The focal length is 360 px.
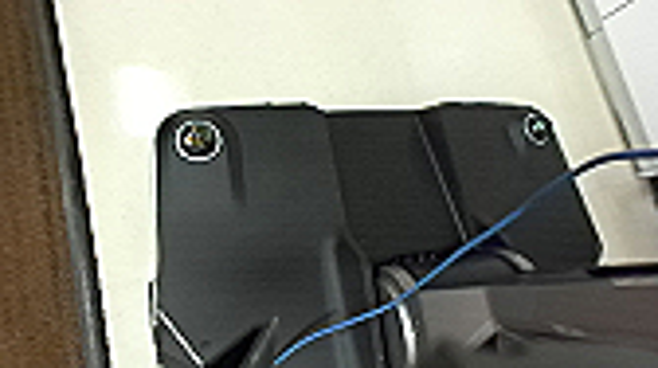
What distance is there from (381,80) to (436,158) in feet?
1.297

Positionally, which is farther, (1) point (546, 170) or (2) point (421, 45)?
(2) point (421, 45)

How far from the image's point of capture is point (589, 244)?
1.836 feet

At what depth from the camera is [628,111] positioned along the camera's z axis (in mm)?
1057

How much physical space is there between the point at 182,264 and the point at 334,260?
0.171 meters

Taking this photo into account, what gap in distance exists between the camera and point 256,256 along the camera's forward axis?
1.342ft

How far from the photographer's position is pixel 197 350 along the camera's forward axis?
0.371m

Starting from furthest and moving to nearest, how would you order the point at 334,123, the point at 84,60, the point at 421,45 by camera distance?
the point at 421,45 → the point at 84,60 → the point at 334,123

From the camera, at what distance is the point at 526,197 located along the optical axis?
55.8cm

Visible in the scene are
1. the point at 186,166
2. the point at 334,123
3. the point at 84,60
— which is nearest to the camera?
the point at 186,166

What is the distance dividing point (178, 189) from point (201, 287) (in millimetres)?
116

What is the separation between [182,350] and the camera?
37.2cm

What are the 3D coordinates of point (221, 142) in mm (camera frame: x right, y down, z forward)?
(-132, -51, 437)

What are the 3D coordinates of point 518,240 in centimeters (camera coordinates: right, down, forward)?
(27.9, 8.3, 52.2)

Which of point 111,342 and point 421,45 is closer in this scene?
point 111,342

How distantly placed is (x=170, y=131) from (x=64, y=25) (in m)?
0.475

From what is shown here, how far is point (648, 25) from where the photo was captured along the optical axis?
0.985 metres

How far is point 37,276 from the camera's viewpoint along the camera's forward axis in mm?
585

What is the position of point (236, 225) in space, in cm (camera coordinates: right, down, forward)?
(-10.8, 4.8, 41.7)

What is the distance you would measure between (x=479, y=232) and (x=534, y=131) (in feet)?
0.745

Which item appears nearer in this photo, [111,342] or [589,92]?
[111,342]

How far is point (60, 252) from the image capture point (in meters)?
0.601

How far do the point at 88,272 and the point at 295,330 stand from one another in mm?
436
